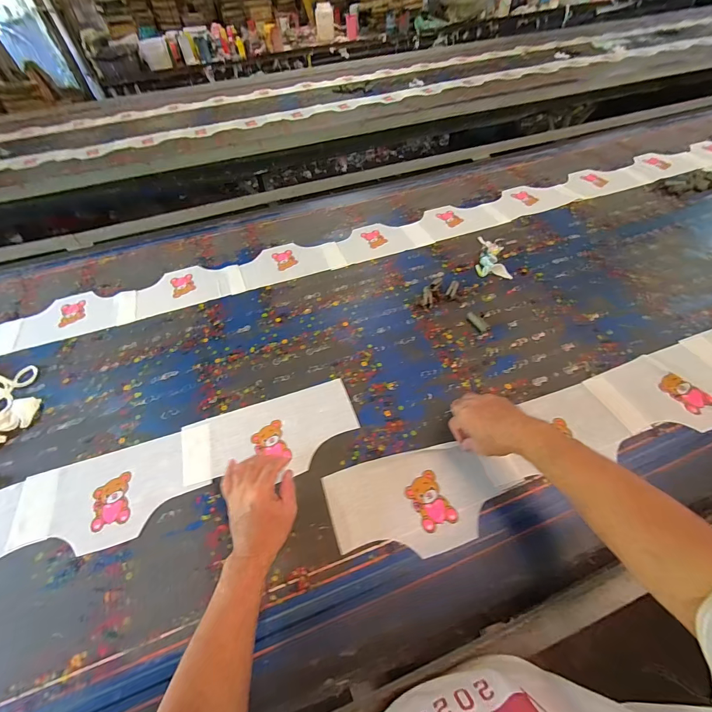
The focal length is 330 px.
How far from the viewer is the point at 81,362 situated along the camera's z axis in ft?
2.474

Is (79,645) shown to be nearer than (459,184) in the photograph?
Yes

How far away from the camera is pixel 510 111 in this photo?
2.142 m

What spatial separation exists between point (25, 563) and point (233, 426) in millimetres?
362

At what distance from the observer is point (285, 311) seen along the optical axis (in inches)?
32.63

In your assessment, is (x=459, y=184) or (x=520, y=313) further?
(x=459, y=184)

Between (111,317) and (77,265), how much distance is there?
0.311m

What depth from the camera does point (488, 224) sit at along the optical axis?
1009mm

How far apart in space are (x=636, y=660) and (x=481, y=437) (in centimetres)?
27.7

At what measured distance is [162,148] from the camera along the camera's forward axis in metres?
1.541

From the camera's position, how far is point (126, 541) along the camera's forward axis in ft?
1.733

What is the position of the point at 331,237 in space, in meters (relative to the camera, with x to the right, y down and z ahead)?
(-0.074, -0.365, 1.007)

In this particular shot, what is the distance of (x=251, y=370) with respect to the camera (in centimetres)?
72.3

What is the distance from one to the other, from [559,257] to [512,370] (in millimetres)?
445

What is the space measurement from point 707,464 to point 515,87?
6.638 ft

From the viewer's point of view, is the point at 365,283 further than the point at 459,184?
No

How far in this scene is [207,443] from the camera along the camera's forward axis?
0.621 meters

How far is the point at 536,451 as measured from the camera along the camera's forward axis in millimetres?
454

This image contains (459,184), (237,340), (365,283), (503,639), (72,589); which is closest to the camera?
(503,639)

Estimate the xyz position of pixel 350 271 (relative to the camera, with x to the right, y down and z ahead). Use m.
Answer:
(-0.016, -0.238, 0.919)

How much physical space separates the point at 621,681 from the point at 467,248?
0.894 metres

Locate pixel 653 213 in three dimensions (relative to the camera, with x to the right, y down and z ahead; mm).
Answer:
(915, -439, 1009)

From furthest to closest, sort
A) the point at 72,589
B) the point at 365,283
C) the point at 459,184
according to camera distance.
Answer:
the point at 459,184 > the point at 365,283 > the point at 72,589
